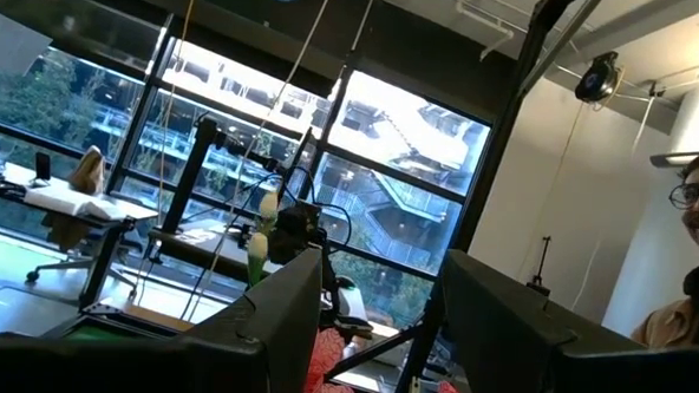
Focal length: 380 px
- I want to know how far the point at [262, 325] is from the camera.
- That's 0.064 m.
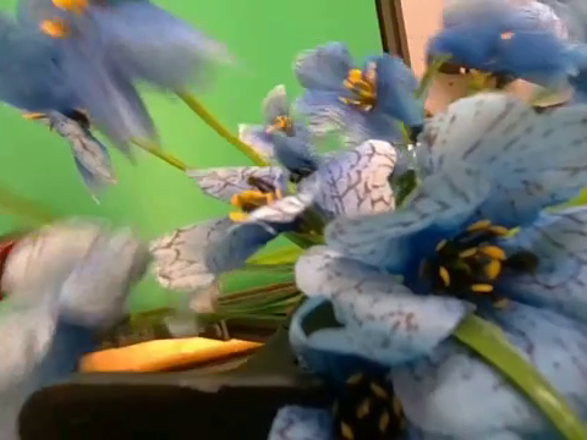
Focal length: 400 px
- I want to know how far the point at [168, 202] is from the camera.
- That's 0.355 m.
